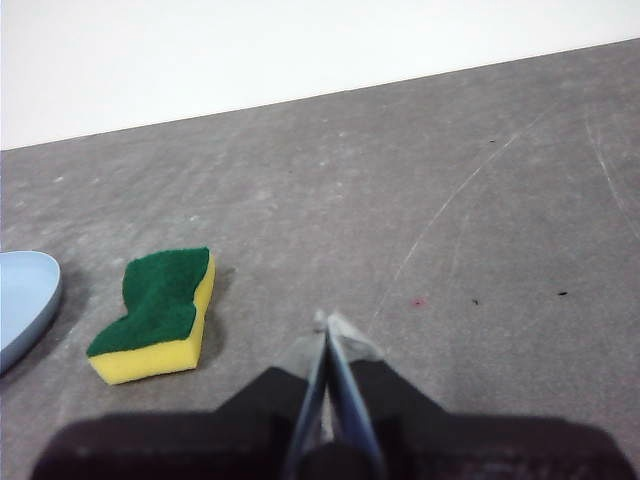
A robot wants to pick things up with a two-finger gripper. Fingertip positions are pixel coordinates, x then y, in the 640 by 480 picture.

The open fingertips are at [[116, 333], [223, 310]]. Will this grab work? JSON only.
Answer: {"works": true}

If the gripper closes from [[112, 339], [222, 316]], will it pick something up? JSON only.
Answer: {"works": true}

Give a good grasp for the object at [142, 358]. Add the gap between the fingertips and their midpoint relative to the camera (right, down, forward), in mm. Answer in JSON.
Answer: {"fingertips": [[117, 316], [221, 299]], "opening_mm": 83, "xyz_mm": [-120, 53, 342]}

